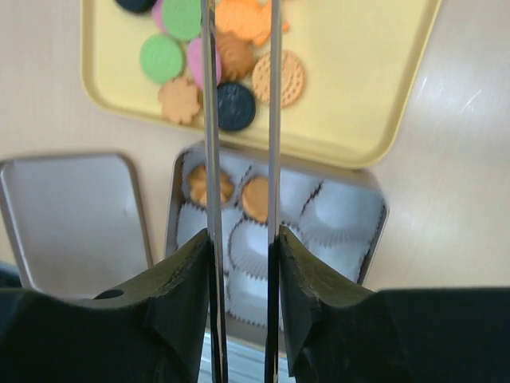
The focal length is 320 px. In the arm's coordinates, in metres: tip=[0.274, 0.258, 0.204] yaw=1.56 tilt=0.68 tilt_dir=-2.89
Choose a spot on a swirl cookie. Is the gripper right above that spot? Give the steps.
Swirl cookie: pixel (236, 55)
Where the gripper would land: (286, 176)
Offset right in the image ≈ -0.042 m
Offset up in the image ≈ 0.110 m
Image right, in the arm's axes = (cos(yaw), sin(yaw)) = (cos(1.56), sin(1.56)) = (0.011, 1.000)
Image up, in the arm's axes = (-sin(yaw), cos(yaw)) = (-1.000, 0.011)
Move = offset right × image right + offset up × image up = -0.042 × (0.011, 1.000) + 0.110 × (-1.000, 0.011) = (-0.110, -0.041) m
Goal = tip + move = (0.274, 0.258) + (-0.110, -0.041) = (0.164, 0.217) m
Distance to move = √((-0.110)² + (-0.041)²) = 0.117 m
Lined up (within 0.02 m)? 0.117 ≥ 0.02, so no
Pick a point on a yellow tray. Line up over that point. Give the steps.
Yellow tray: pixel (360, 48)
Where the gripper would land: (286, 176)
Offset right in the image ≈ 0.064 m
Offset up in the image ≈ 0.114 m
Image right, in the arm's axes = (cos(yaw), sin(yaw)) = (cos(1.56), sin(1.56)) = (0.011, 1.000)
Image up, in the arm's axes = (-sin(yaw), cos(yaw)) = (-1.000, 0.011)
Move = offset right × image right + offset up × image up = 0.064 × (0.011, 1.000) + 0.114 × (-1.000, 0.011) = (-0.113, 0.065) m
Goal = tip + move = (0.274, 0.258) + (-0.113, 0.065) = (0.161, 0.323) m
Distance to move = √((-0.113)² + 0.065²) = 0.130 m
Lined up before moving (within 0.02 m)? 0.130 ≥ 0.02, so no
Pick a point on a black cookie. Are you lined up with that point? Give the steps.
Black cookie: pixel (236, 101)
Where the gripper would land: (286, 176)
Offset right in the image ≈ -0.046 m
Offset up in the image ≈ 0.071 m
Image right, in the arm's axes = (cos(yaw), sin(yaw)) = (cos(1.56), sin(1.56)) = (0.011, 1.000)
Image up, in the arm's axes = (-sin(yaw), cos(yaw)) = (-1.000, 0.011)
Move = offset right × image right + offset up × image up = -0.046 × (0.011, 1.000) + 0.071 × (-1.000, 0.011) = (-0.072, -0.045) m
Goal = tip + move = (0.274, 0.258) + (-0.072, -0.045) = (0.202, 0.213) m
Distance to move = √((-0.072)² + (-0.045)²) = 0.085 m
Lined up (within 0.02 m)? 0.085 ≥ 0.02, so no
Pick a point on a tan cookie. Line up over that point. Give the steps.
Tan cookie: pixel (178, 96)
Where the gripper would land: (286, 176)
Offset right in the image ≈ -0.103 m
Offset up in the image ≈ 0.078 m
Image right, in the arm's axes = (cos(yaw), sin(yaw)) = (cos(1.56), sin(1.56)) = (0.011, 1.000)
Image up, in the arm's axes = (-sin(yaw), cos(yaw)) = (-1.000, 0.011)
Move = offset right × image right + offset up × image up = -0.103 × (0.011, 1.000) + 0.078 × (-1.000, 0.011) = (-0.079, -0.102) m
Goal = tip + move = (0.274, 0.258) + (-0.079, -0.102) = (0.195, 0.156) m
Distance to move = √((-0.079)² + (-0.102)²) = 0.129 m
Lined up before moving (within 0.02 m)? 0.129 ≥ 0.02, so no
